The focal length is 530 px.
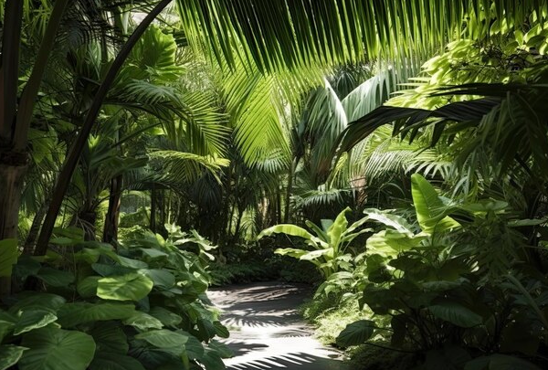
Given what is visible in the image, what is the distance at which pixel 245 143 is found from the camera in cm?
524

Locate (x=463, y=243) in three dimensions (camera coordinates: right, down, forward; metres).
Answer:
(1.25, 0.38, 3.48)

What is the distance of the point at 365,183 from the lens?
972cm

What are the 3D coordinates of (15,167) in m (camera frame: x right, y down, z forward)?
(-1.15, -0.08, 2.36)

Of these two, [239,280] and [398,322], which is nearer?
[398,322]

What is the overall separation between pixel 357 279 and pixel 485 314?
317 centimetres

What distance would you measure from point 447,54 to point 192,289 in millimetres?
2188

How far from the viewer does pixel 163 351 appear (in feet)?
8.09

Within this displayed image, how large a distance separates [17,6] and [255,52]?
1.07 metres

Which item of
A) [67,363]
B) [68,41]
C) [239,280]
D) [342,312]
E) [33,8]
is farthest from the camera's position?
[239,280]

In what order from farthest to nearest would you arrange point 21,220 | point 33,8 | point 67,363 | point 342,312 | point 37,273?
point 21,220, point 342,312, point 33,8, point 37,273, point 67,363

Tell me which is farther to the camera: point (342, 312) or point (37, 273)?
point (342, 312)

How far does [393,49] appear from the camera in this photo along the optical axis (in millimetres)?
2479

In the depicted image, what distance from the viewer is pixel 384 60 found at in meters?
3.00

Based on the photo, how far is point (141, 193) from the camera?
16.2 m

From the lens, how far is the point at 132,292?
235 centimetres

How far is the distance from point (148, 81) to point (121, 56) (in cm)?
194

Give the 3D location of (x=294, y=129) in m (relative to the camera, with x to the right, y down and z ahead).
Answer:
(0.44, -1.21, 11.45)

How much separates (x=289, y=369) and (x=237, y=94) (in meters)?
2.34

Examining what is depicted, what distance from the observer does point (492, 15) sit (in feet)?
8.86

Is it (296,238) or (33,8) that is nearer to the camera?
(33,8)

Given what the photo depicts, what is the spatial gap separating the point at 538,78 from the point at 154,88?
2.51 metres

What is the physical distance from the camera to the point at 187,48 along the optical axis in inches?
253
